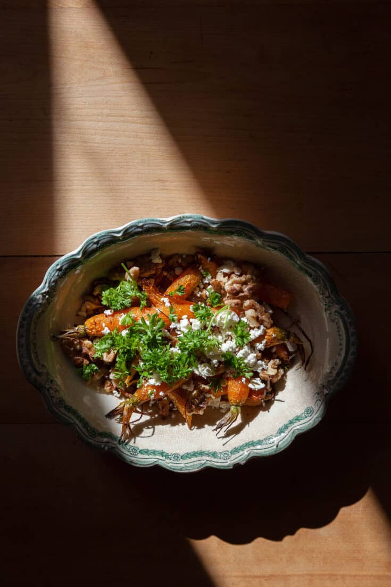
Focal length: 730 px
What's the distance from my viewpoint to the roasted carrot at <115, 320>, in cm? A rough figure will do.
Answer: Roughly 55 cm
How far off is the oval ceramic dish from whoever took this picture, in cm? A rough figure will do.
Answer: Roughly 56 cm
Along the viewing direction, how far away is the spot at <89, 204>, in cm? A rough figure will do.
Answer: Roughly 59 cm
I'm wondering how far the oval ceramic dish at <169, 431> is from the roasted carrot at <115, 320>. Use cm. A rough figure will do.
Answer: Roughly 10 cm
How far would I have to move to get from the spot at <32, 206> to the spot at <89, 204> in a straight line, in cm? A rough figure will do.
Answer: Roughly 5 cm
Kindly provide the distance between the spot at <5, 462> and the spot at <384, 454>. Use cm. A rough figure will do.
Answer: Roughly 31 cm
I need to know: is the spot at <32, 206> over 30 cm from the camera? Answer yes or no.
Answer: Yes
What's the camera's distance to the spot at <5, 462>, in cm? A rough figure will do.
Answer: Roughly 61 cm
